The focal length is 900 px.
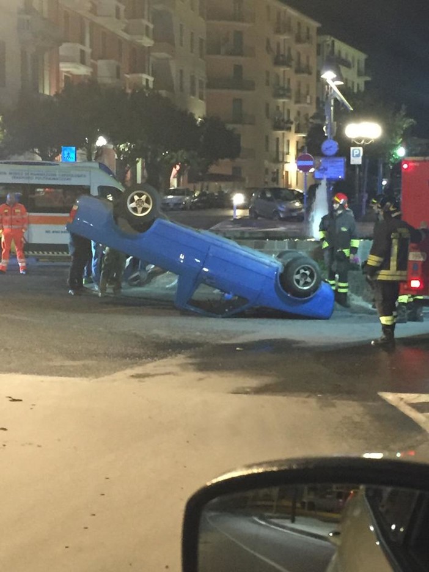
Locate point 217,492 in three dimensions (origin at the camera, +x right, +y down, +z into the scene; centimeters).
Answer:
(1, 56, 246)

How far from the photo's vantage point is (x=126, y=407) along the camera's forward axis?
757 centimetres

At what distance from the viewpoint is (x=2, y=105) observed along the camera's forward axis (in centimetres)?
4012

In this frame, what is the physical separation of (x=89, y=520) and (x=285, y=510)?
2.98m

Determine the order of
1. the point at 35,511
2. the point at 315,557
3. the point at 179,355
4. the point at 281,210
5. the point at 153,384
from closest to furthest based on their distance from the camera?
the point at 315,557
the point at 35,511
the point at 153,384
the point at 179,355
the point at 281,210

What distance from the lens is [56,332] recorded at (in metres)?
11.4

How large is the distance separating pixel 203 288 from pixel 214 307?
2036 mm

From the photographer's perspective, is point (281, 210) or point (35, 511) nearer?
point (35, 511)

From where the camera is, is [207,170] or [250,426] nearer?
[250,426]

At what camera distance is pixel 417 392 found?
8391 mm

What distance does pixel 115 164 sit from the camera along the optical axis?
56.0 m

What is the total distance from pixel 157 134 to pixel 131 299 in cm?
4034

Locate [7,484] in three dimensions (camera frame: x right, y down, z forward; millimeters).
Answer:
(-1286, 1237, 5617)

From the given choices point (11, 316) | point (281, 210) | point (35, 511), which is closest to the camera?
point (35, 511)

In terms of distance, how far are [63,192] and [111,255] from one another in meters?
6.13

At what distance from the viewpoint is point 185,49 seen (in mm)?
71688

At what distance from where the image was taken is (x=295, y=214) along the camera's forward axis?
130ft

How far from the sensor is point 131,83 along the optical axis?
6272 cm

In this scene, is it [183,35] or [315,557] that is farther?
[183,35]

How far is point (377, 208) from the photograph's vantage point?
37.6 ft

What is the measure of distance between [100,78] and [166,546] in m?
55.5

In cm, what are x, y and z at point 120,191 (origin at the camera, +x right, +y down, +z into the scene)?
(-206, -206, 1970)

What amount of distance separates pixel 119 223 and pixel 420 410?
6.67 m
